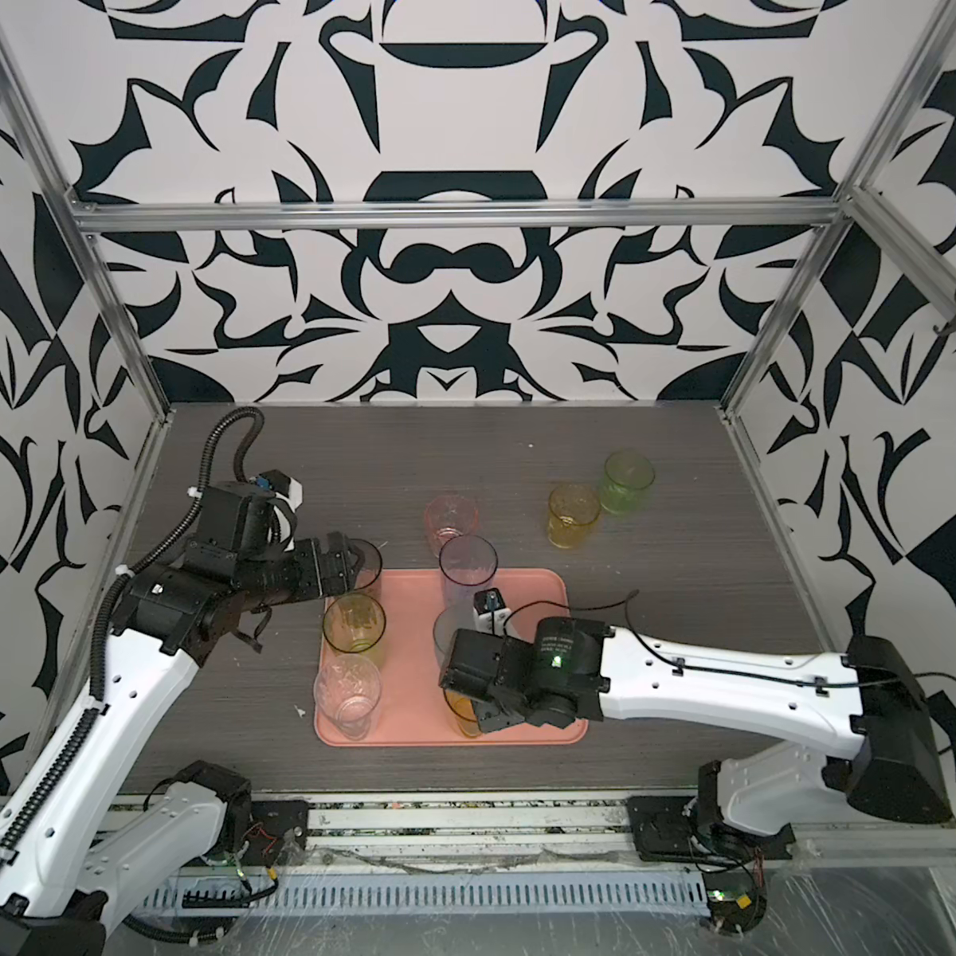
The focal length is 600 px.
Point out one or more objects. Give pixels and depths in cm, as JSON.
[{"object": "tall clear glass", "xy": [348, 696], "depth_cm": 85.0}]
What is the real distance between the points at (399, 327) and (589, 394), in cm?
43.1
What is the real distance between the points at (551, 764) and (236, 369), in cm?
90.1
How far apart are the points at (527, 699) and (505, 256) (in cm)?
76.4
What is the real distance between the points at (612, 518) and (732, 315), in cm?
45.6
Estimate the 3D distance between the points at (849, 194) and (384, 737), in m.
1.063
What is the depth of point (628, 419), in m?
1.270
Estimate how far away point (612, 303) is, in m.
1.114
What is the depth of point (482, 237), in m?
1.015
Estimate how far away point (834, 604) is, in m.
0.982
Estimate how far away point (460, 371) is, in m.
1.230
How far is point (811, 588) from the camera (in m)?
1.044
